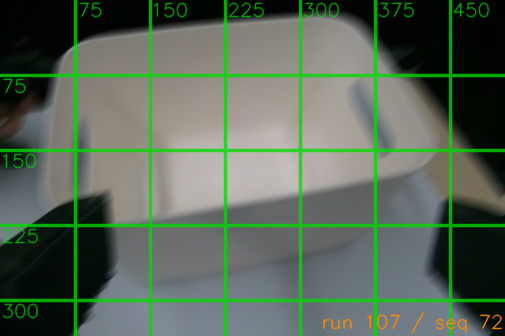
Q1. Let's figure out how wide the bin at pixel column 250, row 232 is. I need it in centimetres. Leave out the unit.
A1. 25.9

